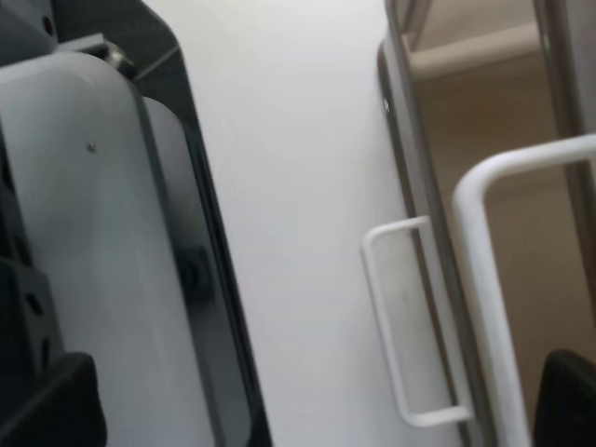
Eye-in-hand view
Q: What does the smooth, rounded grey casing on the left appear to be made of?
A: It looks like plastic.
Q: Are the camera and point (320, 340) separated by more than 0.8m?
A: no
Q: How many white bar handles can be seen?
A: Two handles.
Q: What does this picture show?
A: It is a tilted, slightly blurry close-up of a white surface with white bar handles, tan panels on the right, a rounded grey casing on the left, and dark gripper tips at the bottom corners.
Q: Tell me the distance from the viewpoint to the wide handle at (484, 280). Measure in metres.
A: 0.123m
